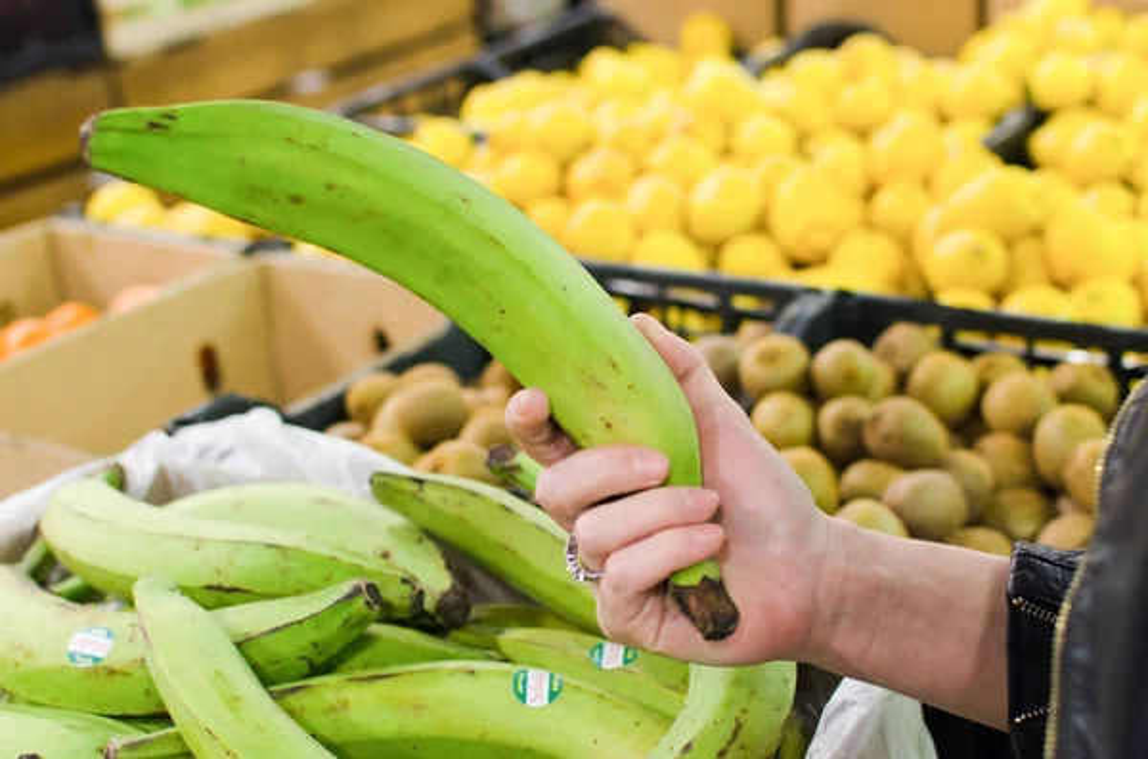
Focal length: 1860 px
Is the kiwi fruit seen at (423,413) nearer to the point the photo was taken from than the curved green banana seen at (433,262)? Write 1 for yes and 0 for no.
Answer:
0
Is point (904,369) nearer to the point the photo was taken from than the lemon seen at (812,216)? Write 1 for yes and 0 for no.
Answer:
1
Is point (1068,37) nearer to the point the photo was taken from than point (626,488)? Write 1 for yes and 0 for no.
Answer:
0
